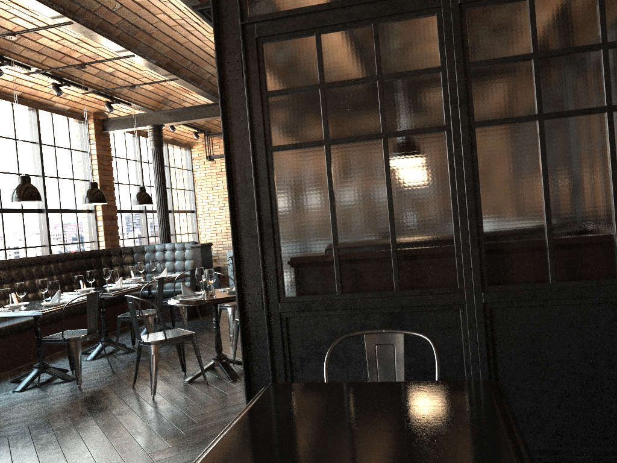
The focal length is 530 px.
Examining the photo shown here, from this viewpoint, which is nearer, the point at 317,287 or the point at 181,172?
the point at 317,287

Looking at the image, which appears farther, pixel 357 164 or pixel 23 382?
pixel 23 382

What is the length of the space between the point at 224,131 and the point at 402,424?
1.99 m

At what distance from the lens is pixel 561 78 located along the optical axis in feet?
8.59

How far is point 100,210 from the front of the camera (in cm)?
938

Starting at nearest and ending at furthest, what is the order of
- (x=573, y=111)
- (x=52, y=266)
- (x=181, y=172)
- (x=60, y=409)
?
1. (x=573, y=111)
2. (x=60, y=409)
3. (x=52, y=266)
4. (x=181, y=172)

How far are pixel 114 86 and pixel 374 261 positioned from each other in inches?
250

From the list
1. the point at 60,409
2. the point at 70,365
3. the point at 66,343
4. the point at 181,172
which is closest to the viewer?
the point at 60,409

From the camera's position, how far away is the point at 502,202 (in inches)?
106

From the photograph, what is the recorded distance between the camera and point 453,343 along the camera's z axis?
277cm

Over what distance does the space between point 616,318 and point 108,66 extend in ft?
22.3

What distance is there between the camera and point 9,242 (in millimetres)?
7511

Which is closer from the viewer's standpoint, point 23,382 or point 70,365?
point 23,382

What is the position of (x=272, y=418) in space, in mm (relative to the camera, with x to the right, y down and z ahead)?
(-109, 569, 1624)

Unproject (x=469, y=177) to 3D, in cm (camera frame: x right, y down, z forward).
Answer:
(81, -27, 271)

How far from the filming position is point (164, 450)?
3340 mm

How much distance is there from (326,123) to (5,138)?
6.50 m

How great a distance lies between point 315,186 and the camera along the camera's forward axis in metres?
2.91

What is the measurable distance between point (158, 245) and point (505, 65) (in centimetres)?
715

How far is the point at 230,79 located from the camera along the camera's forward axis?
299 centimetres

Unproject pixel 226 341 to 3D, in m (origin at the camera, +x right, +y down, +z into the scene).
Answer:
(-0.99, 1.33, 6.45)

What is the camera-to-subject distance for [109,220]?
9555 millimetres

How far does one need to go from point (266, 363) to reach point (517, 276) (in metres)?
1.42
